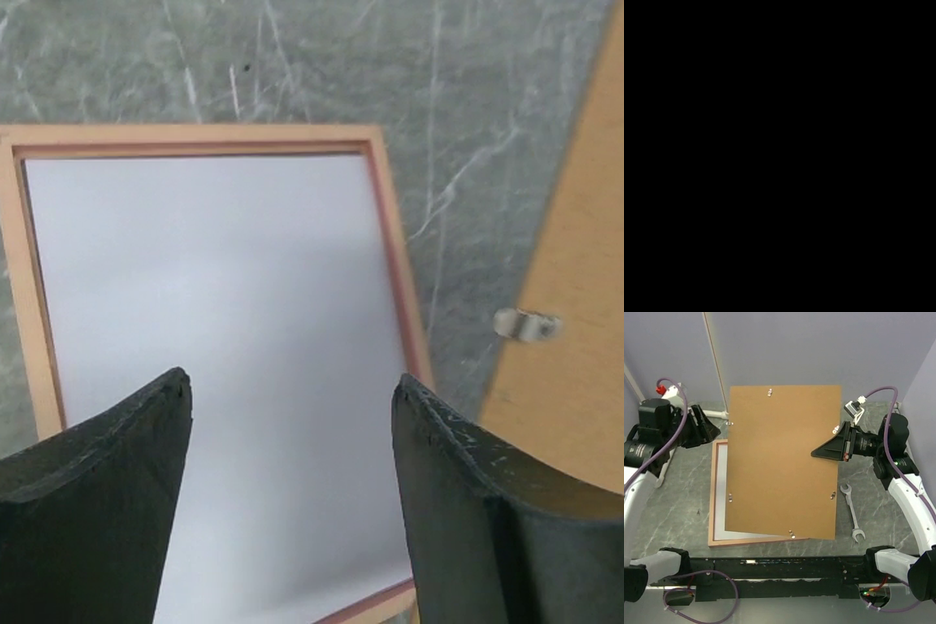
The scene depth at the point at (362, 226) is 21 in.
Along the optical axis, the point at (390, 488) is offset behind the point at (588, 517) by 18 in.
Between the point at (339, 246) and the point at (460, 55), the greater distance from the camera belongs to the point at (460, 55).
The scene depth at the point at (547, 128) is 27 in.
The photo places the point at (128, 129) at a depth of 17 in.
